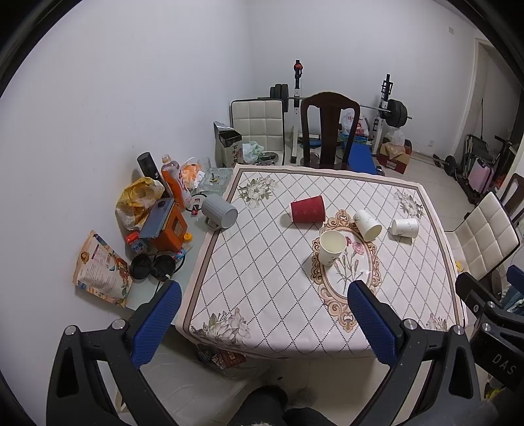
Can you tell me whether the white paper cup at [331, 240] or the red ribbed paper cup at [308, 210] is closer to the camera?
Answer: white paper cup
